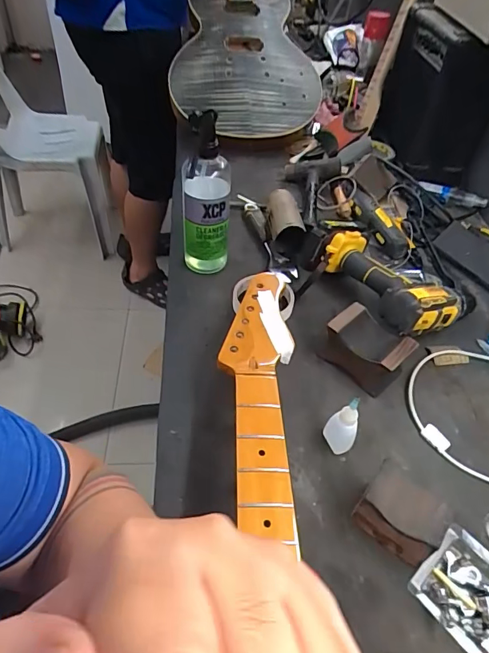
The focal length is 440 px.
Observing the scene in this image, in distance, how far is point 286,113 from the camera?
97.6 centimetres

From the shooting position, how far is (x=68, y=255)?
5.785 feet

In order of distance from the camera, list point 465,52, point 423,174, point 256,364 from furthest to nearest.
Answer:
point 423,174, point 465,52, point 256,364

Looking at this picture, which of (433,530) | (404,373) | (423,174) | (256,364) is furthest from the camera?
(423,174)

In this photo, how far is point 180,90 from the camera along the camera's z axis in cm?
88.0

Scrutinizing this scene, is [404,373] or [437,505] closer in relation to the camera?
[437,505]

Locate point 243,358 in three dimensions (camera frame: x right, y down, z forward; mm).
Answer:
(-2, 35, 479)

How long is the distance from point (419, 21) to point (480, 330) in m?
0.685

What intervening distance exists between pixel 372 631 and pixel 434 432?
226mm

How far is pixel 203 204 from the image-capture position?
58.3cm

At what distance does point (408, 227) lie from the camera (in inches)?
31.63

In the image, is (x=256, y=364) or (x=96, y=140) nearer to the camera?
(x=256, y=364)

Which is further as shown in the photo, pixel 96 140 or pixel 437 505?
pixel 96 140

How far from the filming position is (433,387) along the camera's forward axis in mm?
557

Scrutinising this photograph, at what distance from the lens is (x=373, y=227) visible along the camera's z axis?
0.762 metres

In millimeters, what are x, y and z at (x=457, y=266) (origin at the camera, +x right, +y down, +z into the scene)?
(356, -100, 736)

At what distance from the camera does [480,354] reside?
602mm

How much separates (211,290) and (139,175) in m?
0.871

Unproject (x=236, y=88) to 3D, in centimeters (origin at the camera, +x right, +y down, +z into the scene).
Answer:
(-1.8, -50.9, 94.3)

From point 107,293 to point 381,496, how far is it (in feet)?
4.817

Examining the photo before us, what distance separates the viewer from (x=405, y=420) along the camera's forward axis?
520 millimetres

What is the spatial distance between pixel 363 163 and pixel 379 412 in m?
0.510

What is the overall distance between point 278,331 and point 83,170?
1.301 meters
